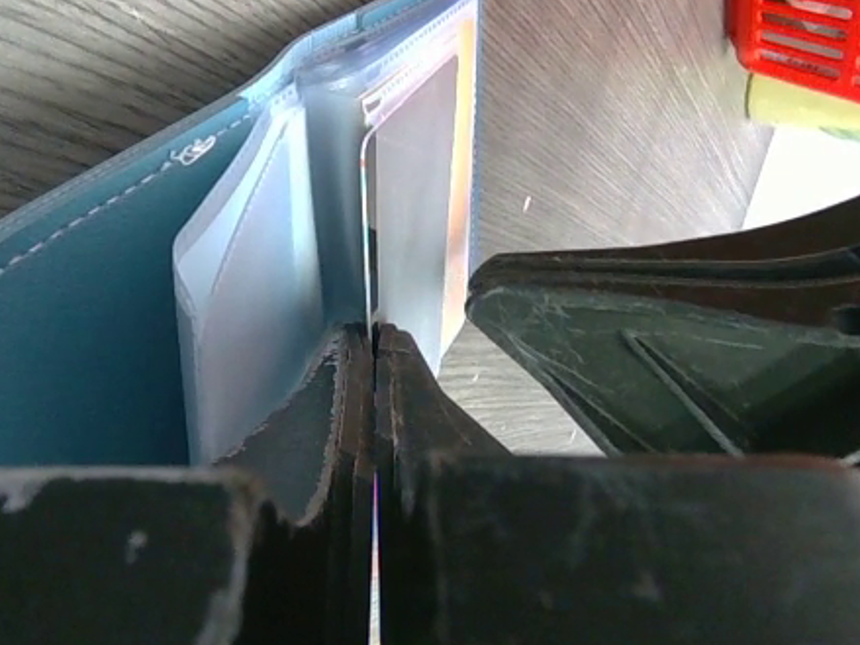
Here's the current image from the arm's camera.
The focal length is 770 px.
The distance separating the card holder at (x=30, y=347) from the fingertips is 65 mm.
